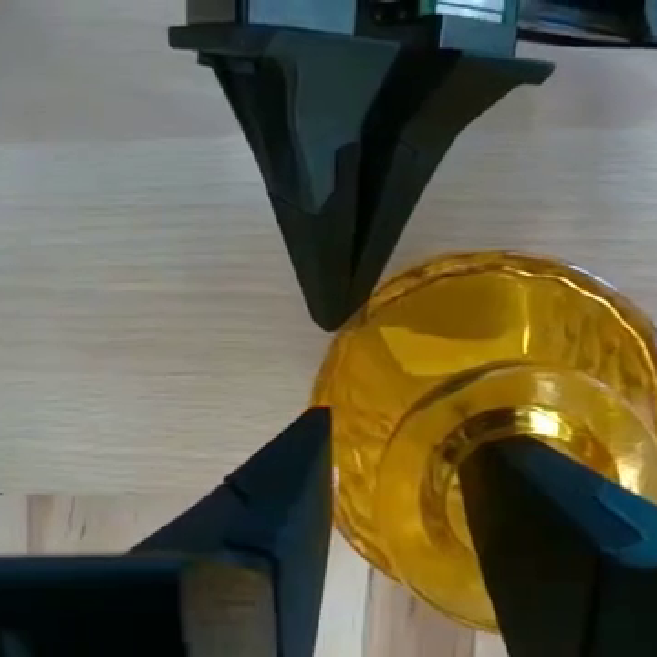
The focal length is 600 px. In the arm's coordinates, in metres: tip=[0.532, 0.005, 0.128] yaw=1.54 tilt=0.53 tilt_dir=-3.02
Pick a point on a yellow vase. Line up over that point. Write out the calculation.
Yellow vase: at (493, 347)
Where the gripper would land: (406, 431)
Error right in the picture: about 0.017 m
Error up in the picture: about 0.016 m
Picture right, in the arm's axes = (cos(yaw), sin(yaw)) = (cos(1.54), sin(1.54)) = (0.031, 1.000)
Picture up, in the arm's axes = (-sin(yaw), cos(yaw)) = (-1.000, 0.031)
Move = error right * picture right + error up * picture up = 0.017 * (0.031, 1.000) + 0.016 * (-1.000, 0.031) = (-0.015, 0.017) m
New position = tip + move = (0.532, 0.005) + (-0.015, 0.017) = (0.517, 0.022) m
Length of the move = sqrt((-0.015)^2 + 0.017^2) = 0.023 m
Lined up already (within 0.02 m)? 0.023 >= 0.02, so no
